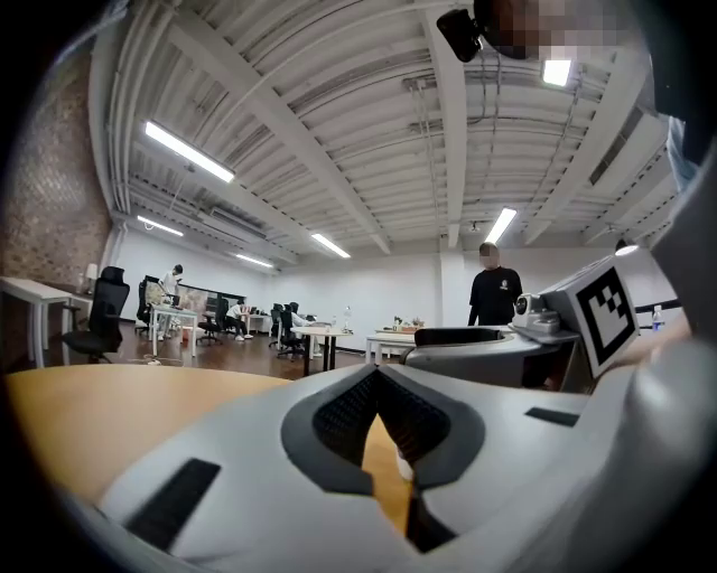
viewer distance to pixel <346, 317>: 95 inches.
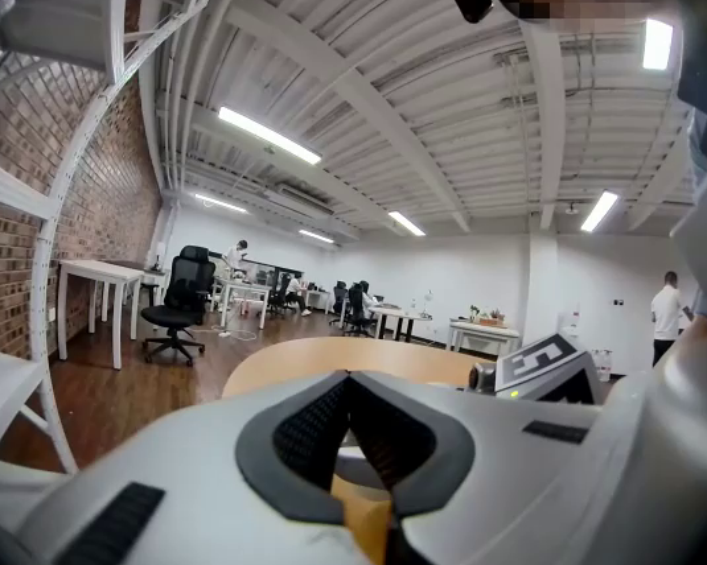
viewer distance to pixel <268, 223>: 173 inches.
